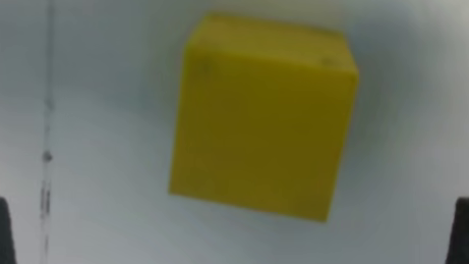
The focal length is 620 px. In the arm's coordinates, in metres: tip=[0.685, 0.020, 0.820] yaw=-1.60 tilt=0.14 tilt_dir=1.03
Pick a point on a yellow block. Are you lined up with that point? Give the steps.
Yellow block: pixel (268, 88)
Going straight down, the gripper lands at: (247, 143)
Gap right in the image ≈ 0.006 m
Gap up in the image ≈ 0.015 m
Image right, in the arm's axes = (cos(yaw), sin(yaw)) = (cos(-1.60), sin(-1.60)) = (-0.029, -1.000)
Image up, in the arm's axes = (-sin(yaw), cos(yaw)) = (1.000, -0.029)
Move = gap right × image right + gap up × image up = 0.006 × (-0.029, -1.000) + 0.015 × (1.000, -0.029) = (0.015, -0.006) m
New position = tip + move = (0.685, 0.020) + (0.015, -0.006) = (0.700, 0.014) m
Distance to move = √(0.015² + (-0.006)²) = 0.016 m
Lined up (within 0.02 m)? 0.016 < 0.02, so yes
